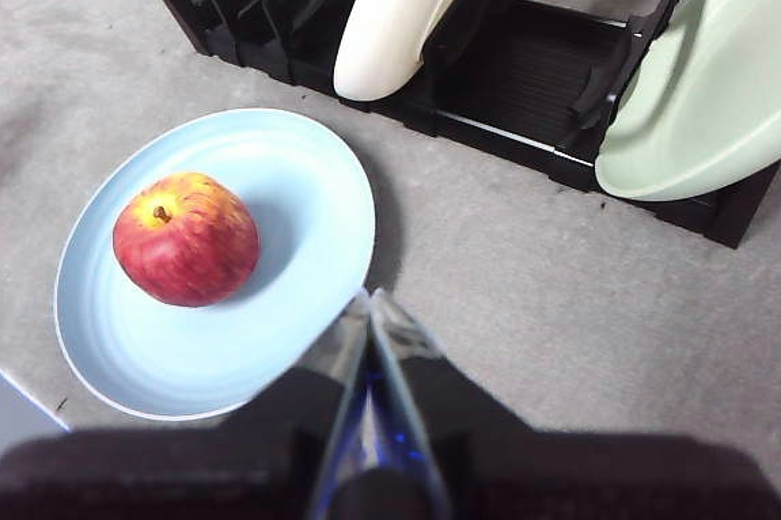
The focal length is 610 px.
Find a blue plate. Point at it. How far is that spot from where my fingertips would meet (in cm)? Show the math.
Where the fingertips would meet: at (370, 310), depth: about 13.4 cm
Blue plate: at (165, 363), depth: about 35.1 cm
Forward = object depth - fingertip depth = 35.1 - 13.4 = 21.7 cm
Right of the fingertips: about -11.7 cm
Down from the fingertips: about 7.2 cm
Distance = sqrt(forward^2 + right^2 + down^2) = sqrt(21.7^2 + (-11.7)^2 + 7.2^2) = 25.7 cm
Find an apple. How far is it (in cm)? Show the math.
Location: (186, 242)
Edges: (140, 194), (235, 289)
Apparent span = sqrt((235 - 140)^2 + (289 - 194)^2) = 134 px
Physical span: about 7.4 cm
Depth = focal length * physical span / apparent span = 610 * 7.4 / 134 = 33.7 cm
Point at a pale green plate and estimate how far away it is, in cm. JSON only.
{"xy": [705, 118], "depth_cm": 30.3}
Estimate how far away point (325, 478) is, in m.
0.079
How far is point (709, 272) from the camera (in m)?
0.309
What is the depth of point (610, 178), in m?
0.301
